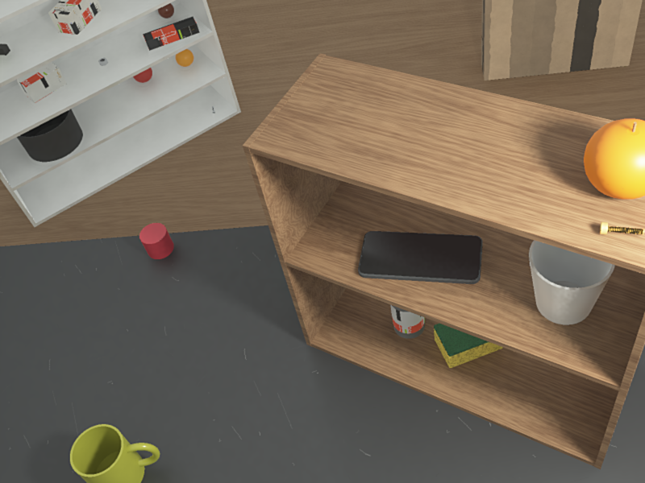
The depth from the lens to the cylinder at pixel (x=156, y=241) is 129.9 centimetres.
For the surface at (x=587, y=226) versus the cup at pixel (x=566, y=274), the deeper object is the cup at pixel (x=566, y=274).
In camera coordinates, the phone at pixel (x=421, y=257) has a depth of 95.6 centimetres.
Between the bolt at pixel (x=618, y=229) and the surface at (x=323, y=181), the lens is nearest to the bolt at pixel (x=618, y=229).
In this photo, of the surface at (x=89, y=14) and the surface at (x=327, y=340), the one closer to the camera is the surface at (x=327, y=340).
